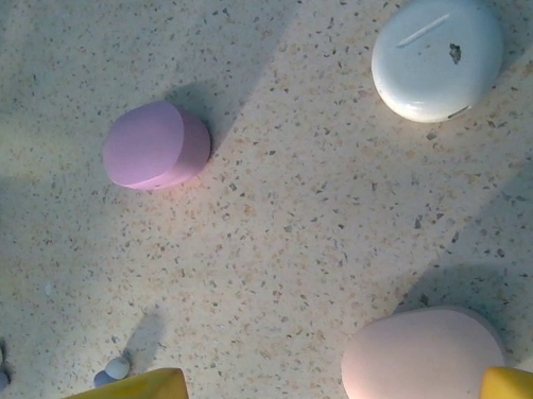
[request] Pushed sideways the short way to the frame's border, which border does the pink case at (420, 367) hit, left or right?
[reply] Right.
[request] If this photo were flipped left-to-right, on which side would the lilac case at (155, 144) appear, left or right?
[reply] Right.
